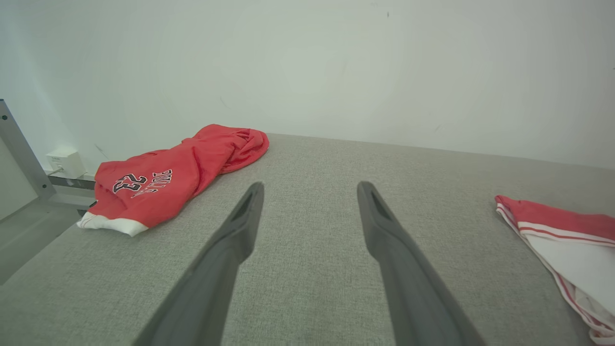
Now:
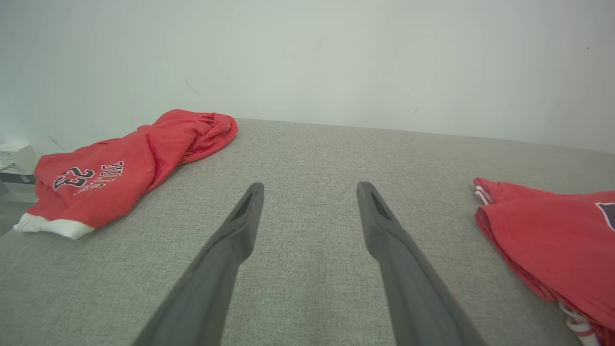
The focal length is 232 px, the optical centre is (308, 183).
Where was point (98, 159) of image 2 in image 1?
[149, 167]
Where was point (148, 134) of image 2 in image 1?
[193, 147]
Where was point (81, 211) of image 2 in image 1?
[138, 212]
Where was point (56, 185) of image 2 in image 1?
[116, 189]
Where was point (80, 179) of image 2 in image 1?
[136, 184]
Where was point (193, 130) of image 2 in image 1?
[232, 144]
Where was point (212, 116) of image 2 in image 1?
[248, 131]
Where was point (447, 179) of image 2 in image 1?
[468, 196]
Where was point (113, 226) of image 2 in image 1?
[163, 226]
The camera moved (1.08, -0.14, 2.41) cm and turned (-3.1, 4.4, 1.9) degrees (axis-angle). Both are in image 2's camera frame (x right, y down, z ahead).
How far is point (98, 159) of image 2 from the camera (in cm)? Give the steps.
Same point in image 1: (149, 167)
Lens distortion: too large to triangulate
Depth by eye ≈ 26.4 cm
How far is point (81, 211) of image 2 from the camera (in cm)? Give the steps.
Same point in image 1: (138, 212)
Lens distortion: too large to triangulate
Depth by eye ≈ 19.5 cm
